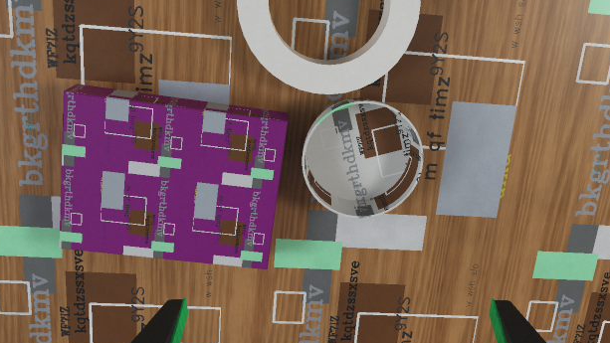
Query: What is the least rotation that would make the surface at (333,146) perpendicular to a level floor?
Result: 90 deg.
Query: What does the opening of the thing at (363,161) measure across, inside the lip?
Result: 78 millimeters.
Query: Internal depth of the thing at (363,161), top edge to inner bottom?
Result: 24 millimeters.
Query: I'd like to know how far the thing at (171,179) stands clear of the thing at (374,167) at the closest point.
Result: 12 millimeters.
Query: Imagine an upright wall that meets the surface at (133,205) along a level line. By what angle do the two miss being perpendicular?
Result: 0 deg.
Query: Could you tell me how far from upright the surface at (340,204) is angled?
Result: 7 deg.
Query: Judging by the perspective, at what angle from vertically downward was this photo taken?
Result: 18 deg.
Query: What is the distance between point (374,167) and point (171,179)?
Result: 138 millimeters.
